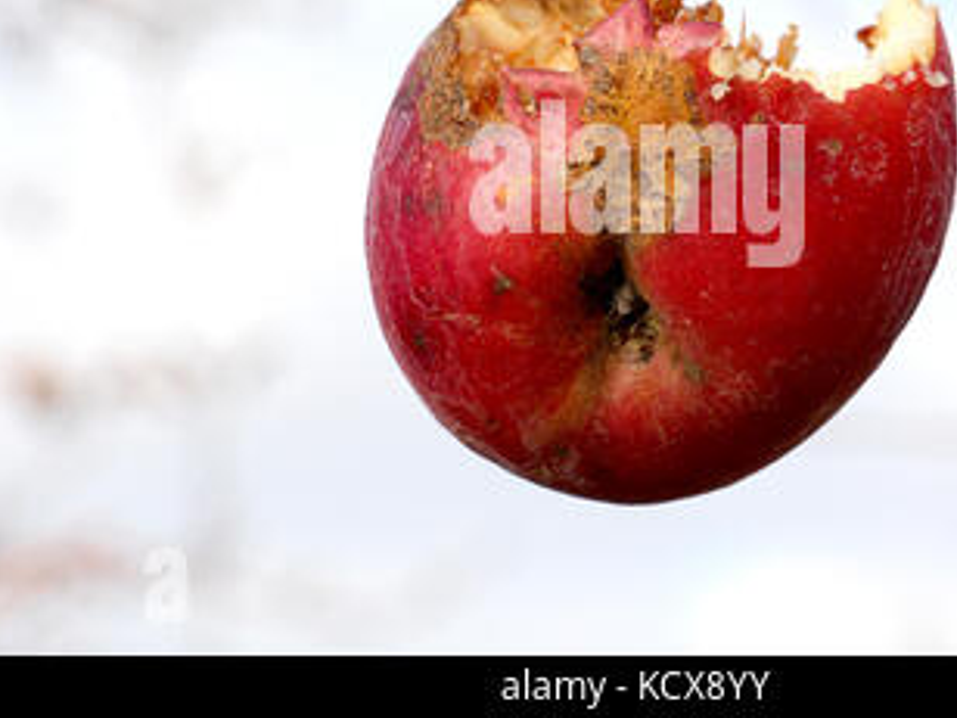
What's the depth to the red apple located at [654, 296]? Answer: 378 mm
